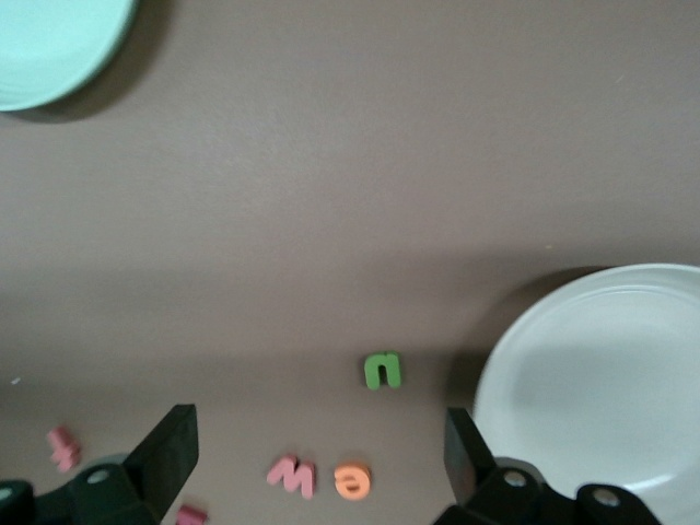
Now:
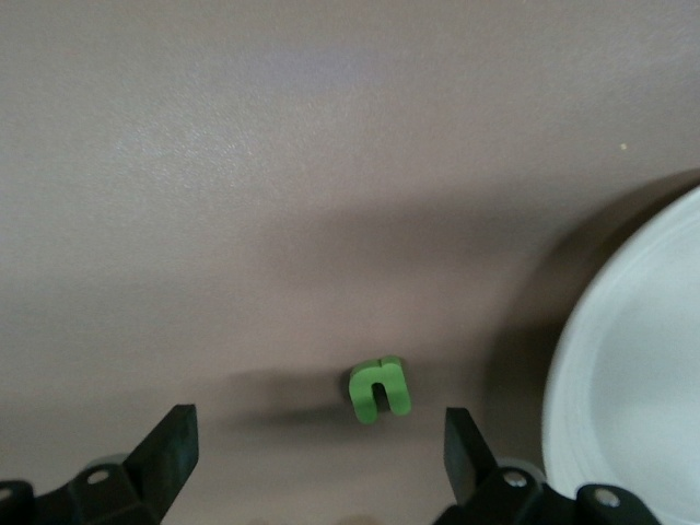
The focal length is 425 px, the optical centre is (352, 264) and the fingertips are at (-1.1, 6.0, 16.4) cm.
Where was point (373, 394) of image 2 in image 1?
[378, 372]
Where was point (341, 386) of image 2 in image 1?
[359, 364]
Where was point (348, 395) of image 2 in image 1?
[363, 370]
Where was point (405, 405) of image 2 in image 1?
[397, 381]
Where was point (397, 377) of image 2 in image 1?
[395, 364]
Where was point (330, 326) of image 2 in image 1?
[358, 327]
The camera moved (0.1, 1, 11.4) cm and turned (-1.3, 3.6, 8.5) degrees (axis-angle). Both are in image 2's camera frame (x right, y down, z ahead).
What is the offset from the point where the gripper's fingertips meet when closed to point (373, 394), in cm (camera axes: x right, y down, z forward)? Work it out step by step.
In image 1: (378, 372)
Lens distortion: small
Corrected for the turn = (378, 372) rotated by (1.3, -3.6, -8.5) degrees = (366, 359)
Parallax in y = 359 - 394 = -35 px
Pixels from centre = 359 - 264 = 95 px
Depth = (focal length * move down - pixels from centre * move ahead) / parallax = (425 * 1 - 95 * 11.4) / (-35) = (425 - 1083) / (-35) = -658 / (-35) = 18.8 cm
Right of the camera = (x - centre x) * depth / focal length = (373 - 352) * 18.8 / 425 = 0.9 cm
Down from the camera = (y - centre y) * depth / focal length = (394 - 264) * 18.8 / 425 = 5.8 cm
From the fingertips = (right, down, depth) - fingertips = (0.9, 5.8, 18.8) - (-1.1, 6.0, 16.4) = (2.0, -0.2, 2.4) cm
Is that point where the fingertips would close? no
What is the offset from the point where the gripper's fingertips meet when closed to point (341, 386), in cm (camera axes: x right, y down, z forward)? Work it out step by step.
In image 1: (359, 364)
Lens distortion: small
Corrected for the turn = (359, 364) rotated by (1.3, -3.6, -8.5) degrees = (346, 354)
Parallax in y = 354 - 386 = -32 px
Pixels from centre = 354 - 264 = 90 px
Depth = (focal length * move down - pixels from centre * move ahead) / parallax = (425 * 1 - 90 * 11.4) / (-32) = (425 - 1026) / (-32) = -601 / (-32) = 18.8 cm
Right of the camera = (x - centre x) * depth / focal length = (341 - 352) * 18.8 / 425 = -0.5 cm
Down from the camera = (y - centre y) * depth / focal length = (386 - 264) * 18.8 / 425 = 5.4 cm
From the fingertips = (right, down, depth) - fingertips = (-0.5, 5.4, 18.8) - (-1.1, 6.0, 16.4) = (0.6, -0.6, 2.4) cm
Is that point where the fingertips would close? no
